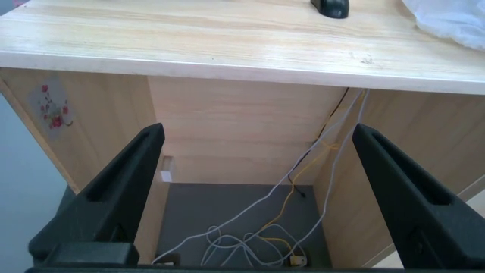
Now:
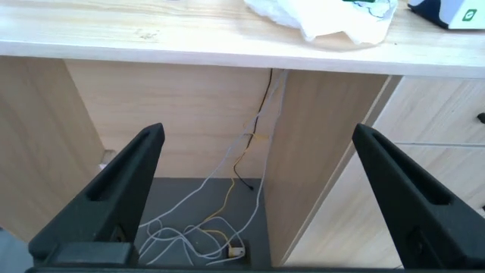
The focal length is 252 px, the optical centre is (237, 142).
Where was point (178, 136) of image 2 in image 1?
[241, 143]
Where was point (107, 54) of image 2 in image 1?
[320, 78]
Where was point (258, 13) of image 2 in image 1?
[436, 34]
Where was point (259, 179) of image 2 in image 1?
[311, 186]
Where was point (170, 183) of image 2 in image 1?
[224, 189]
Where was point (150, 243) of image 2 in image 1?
[211, 250]
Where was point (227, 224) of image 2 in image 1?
[285, 232]
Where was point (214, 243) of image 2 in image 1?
[275, 251]
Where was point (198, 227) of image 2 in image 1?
[257, 235]
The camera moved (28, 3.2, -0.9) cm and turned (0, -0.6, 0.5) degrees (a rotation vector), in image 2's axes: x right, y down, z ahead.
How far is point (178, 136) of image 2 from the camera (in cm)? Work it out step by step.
Same point in image 1: (241, 143)
Lens distortion: small
Without the rotation = (241, 143) rotated by (0, 0.6, -0.5) degrees = (244, 143)
Disparity in x = 244 - 178 = 66 px
Pixels from centre = 244 - 237 = 7 px
Depth = (focal length × move right - pixels from centre × move ahead) / disparity = (252 × 28 - 7 × (-0.9)) / 66 = (7056 - (-6.3)) / 66 = 7062.3 / 66 = 107.0 cm
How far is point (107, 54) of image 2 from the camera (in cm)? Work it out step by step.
Same point in image 1: (320, 78)
Lens distortion: small
Without the rotation = (320, 78) rotated by (0, 0.6, -0.5) degrees = (322, 77)
Disparity in x = 322 - 107 = 215 px
Pixels from centre = 322 - 237 = 85 px
Depth = (focal length × move right - pixels from centre × move ahead) / disparity = (252 × 28 - 85 × (-0.9)) / 215 = (7056 - (-76.5)) / 215 = 7132.5 / 215 = 33.2 cm
